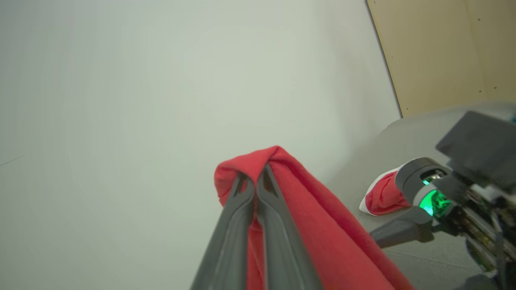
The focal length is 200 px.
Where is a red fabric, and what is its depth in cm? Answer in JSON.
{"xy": [385, 200], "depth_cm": 45.3}
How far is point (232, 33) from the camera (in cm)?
84.4
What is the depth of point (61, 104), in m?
0.544
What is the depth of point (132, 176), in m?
0.632
